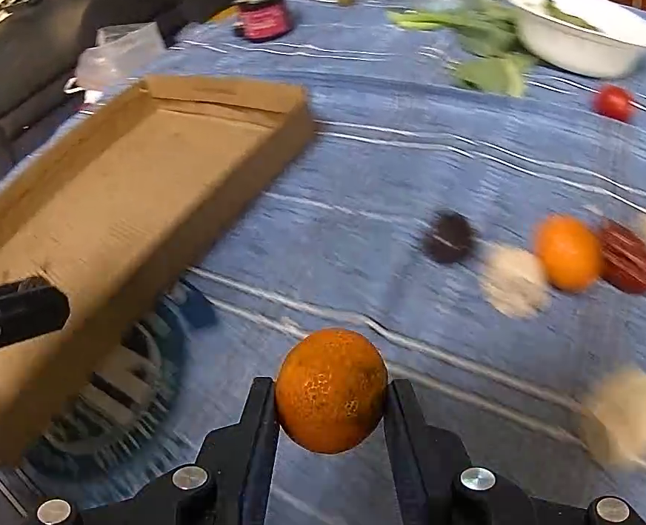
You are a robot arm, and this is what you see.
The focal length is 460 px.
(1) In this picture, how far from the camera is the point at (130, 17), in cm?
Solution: It's 105.7 cm away.
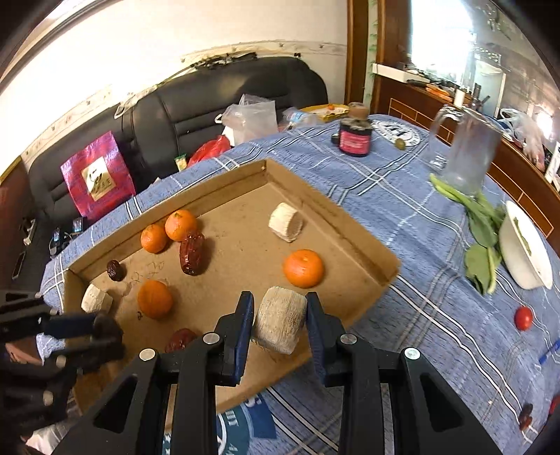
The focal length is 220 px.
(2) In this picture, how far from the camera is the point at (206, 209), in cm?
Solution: It's 25.1 cm away.
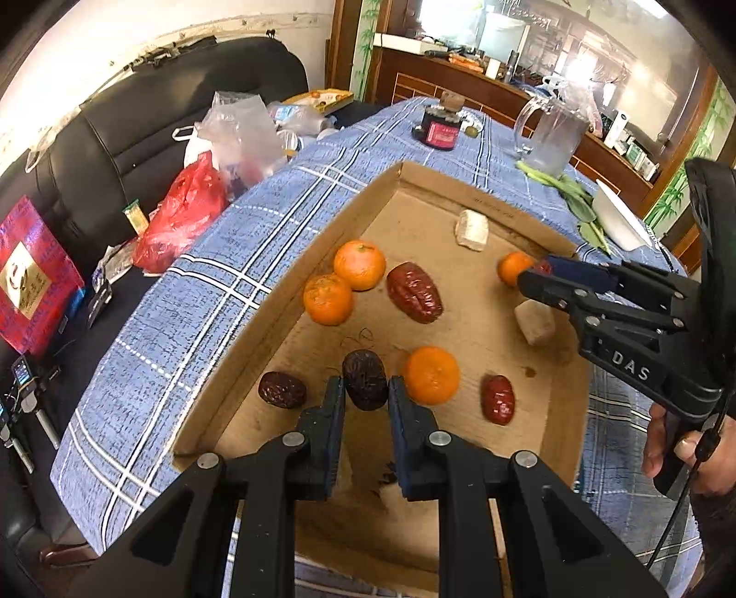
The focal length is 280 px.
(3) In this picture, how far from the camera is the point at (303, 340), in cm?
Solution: It's 17.5 cm away.
